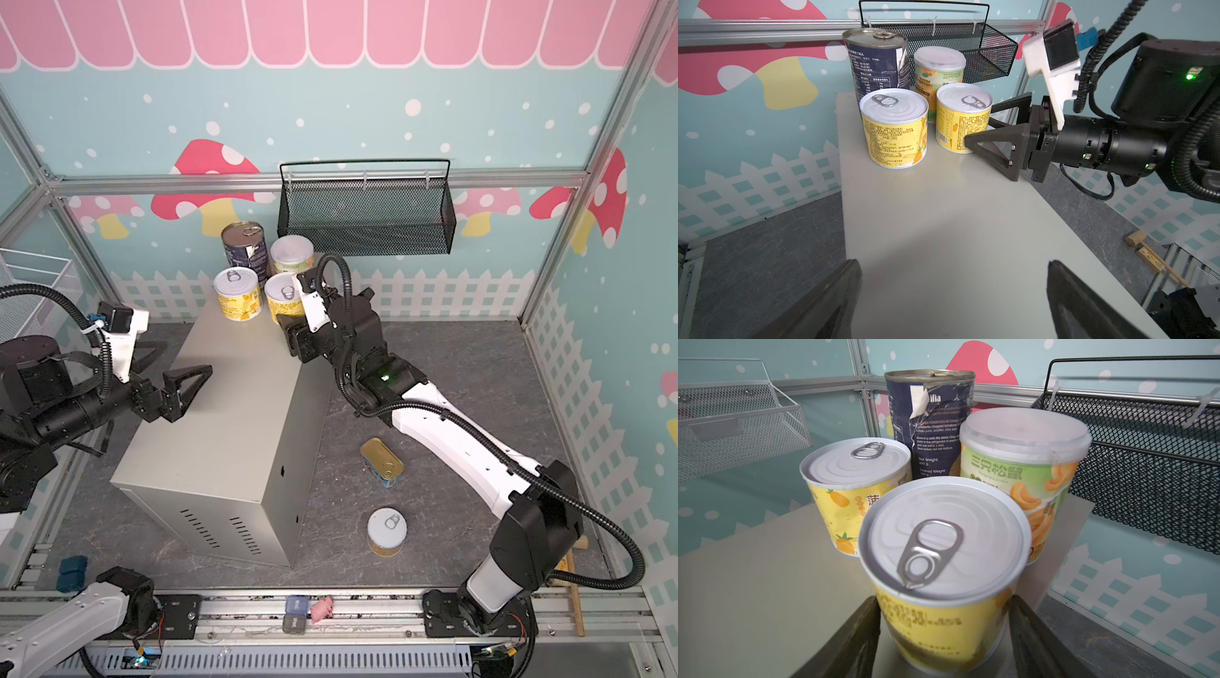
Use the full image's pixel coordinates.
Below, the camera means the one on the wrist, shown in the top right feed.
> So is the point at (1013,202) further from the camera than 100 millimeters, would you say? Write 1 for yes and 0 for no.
1
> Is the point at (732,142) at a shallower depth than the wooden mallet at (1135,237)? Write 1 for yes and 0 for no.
1
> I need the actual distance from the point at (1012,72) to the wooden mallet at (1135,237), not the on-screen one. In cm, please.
They're about 70.7 centimeters apart.
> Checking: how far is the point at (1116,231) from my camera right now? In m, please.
The camera is 0.626 meters from the point at (1116,231).
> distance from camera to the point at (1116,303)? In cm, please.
That's 15.5 centimeters.
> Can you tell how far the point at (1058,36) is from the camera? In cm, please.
16.1 centimeters from the camera.
